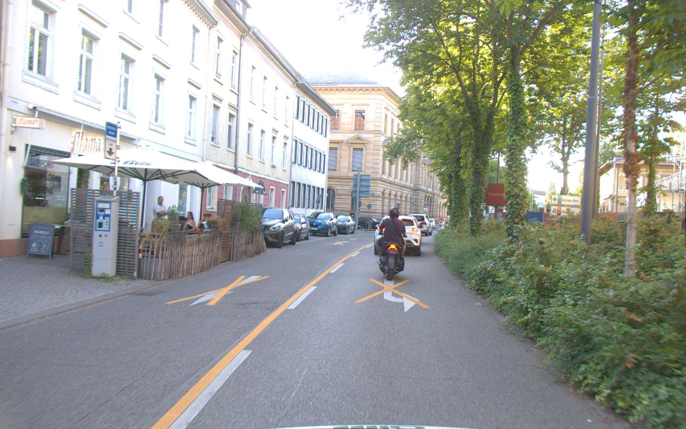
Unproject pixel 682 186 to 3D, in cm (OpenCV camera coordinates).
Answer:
(2117, -146, 3654)

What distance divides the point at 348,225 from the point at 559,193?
1997cm

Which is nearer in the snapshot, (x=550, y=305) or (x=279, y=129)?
(x=550, y=305)

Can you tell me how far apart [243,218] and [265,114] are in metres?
20.0

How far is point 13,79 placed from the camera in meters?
13.9

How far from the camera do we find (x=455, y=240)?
1825 cm

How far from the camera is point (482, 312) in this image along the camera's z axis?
363 inches

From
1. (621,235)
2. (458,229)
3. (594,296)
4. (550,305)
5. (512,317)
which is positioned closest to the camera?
(594,296)

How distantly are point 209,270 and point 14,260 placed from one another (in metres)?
4.62

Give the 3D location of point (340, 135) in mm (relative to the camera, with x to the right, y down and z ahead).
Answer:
(-1010, -8949, 72056)

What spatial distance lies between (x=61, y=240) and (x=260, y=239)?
7272 millimetres

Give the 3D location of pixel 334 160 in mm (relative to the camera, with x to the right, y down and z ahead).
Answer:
(-1715, -6026, 72474)

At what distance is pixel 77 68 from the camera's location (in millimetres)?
16763

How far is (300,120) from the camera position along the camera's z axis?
48564mm

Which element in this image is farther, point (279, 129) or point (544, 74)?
point (279, 129)

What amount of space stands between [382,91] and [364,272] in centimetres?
5727

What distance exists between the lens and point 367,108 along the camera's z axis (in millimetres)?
71255

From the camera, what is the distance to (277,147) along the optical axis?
4216 centimetres

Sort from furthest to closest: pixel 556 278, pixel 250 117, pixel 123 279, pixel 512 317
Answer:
pixel 250 117, pixel 123 279, pixel 512 317, pixel 556 278

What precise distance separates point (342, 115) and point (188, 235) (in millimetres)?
56486

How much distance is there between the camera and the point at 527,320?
7.58 meters

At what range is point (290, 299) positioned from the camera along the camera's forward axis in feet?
33.5

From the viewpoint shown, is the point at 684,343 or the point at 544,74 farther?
the point at 544,74
